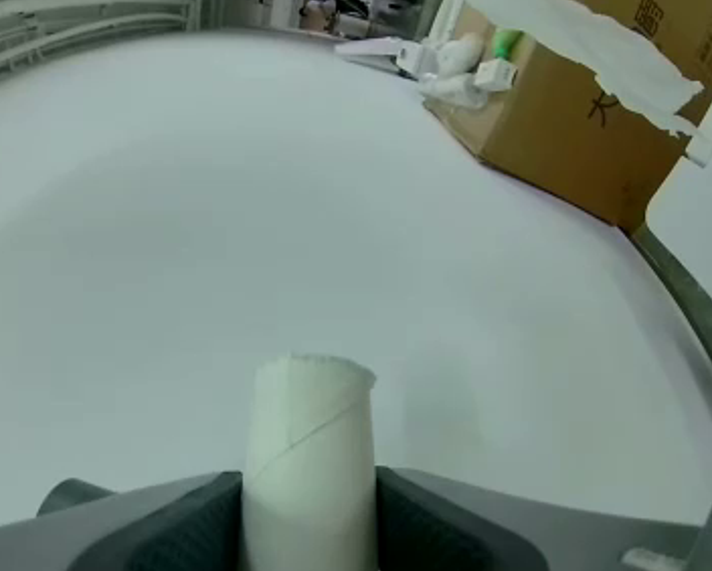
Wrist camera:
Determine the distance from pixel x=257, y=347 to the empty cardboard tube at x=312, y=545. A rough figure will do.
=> 159 mm
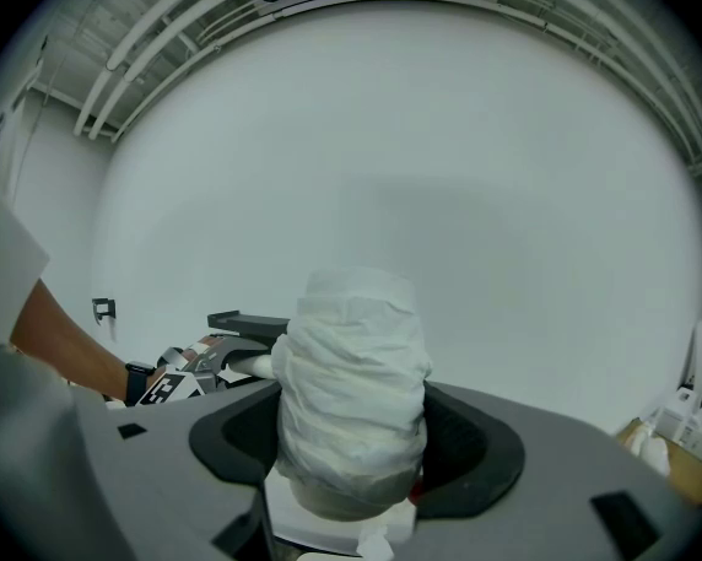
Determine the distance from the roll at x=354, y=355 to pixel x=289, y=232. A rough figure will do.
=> 341 mm
